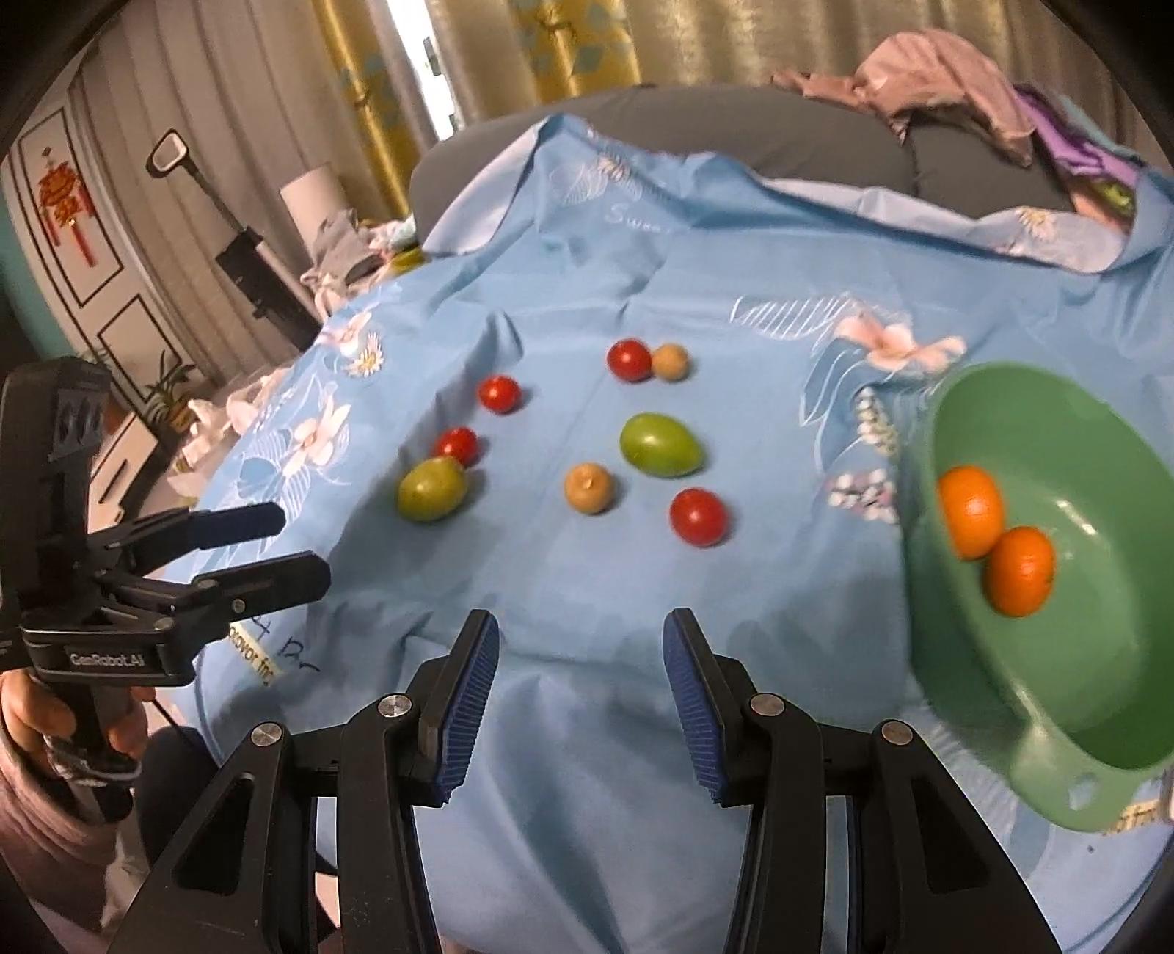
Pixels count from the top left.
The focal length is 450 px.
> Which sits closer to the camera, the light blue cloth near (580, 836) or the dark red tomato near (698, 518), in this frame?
the light blue cloth
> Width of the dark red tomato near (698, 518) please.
3.0 cm
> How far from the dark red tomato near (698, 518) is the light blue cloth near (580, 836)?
14.7 cm
